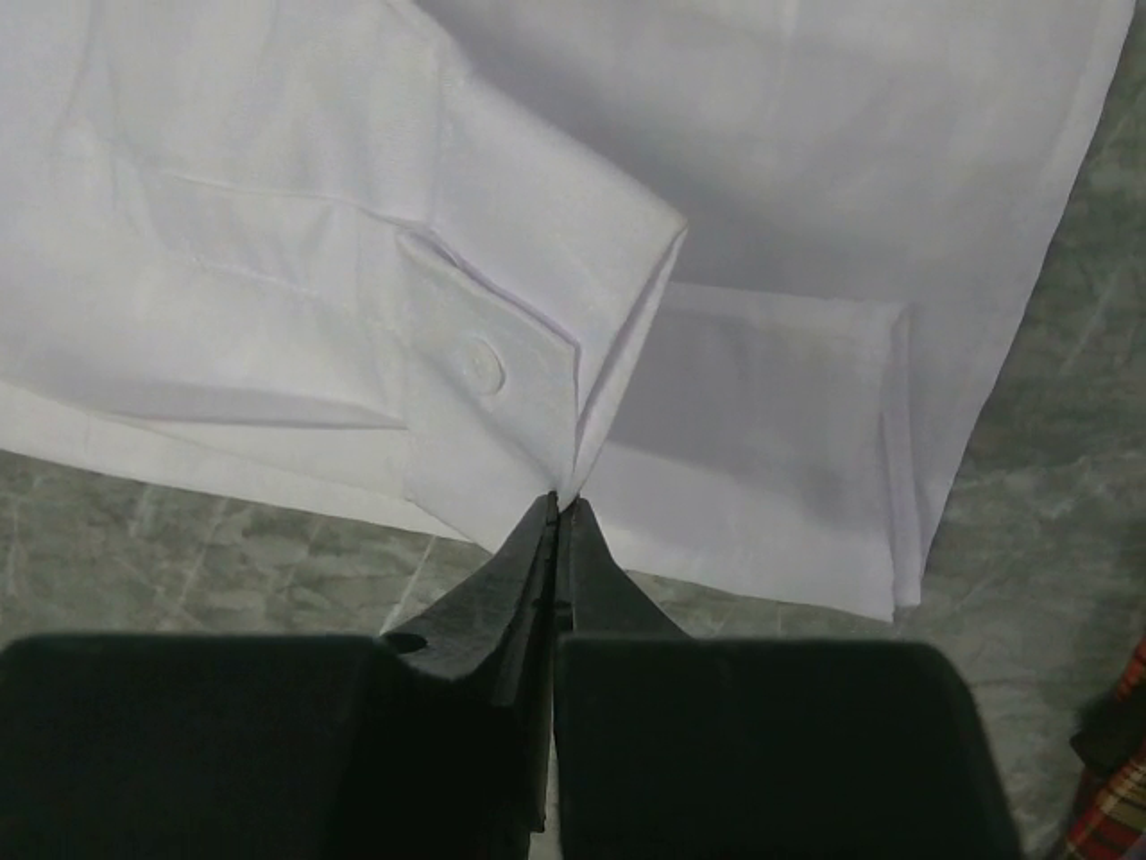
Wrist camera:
Input: Determine the length of the buttoned sleeve cuff. Measure in cm. Answer in JSON.
Output: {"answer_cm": 11.3}
Input: Given the buttoned sleeve cuff and the plaid shirt, return the one farther from the camera. Answer in JSON.
Output: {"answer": "plaid shirt"}
Input: How far is the buttoned sleeve cuff at (539,267) to the plaid shirt at (1107,828) (cm)? Answer in JSON.
Output: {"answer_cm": 23.5}
